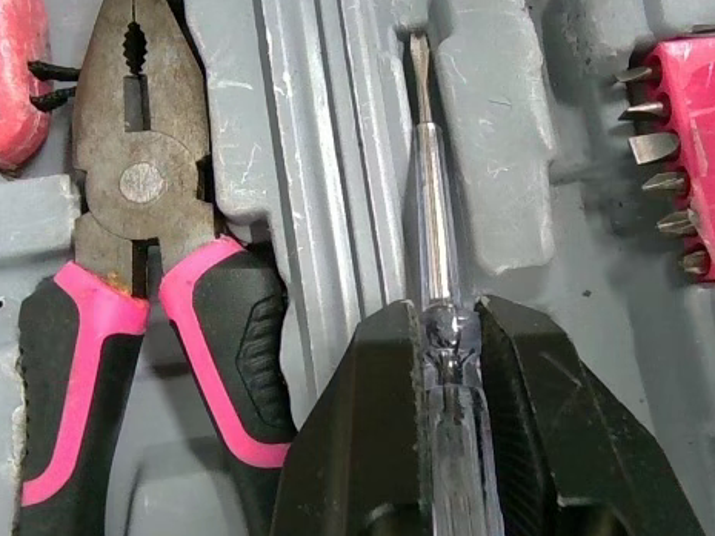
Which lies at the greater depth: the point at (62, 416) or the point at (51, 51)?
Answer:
the point at (51, 51)
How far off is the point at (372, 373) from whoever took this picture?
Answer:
about 0.078 metres
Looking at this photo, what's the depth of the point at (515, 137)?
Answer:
about 0.115 metres
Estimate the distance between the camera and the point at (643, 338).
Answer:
about 0.114 metres
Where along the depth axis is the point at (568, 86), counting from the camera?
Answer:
about 0.122 metres
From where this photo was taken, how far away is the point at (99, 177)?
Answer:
about 0.118 metres
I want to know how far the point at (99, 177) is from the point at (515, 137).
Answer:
about 0.081 metres
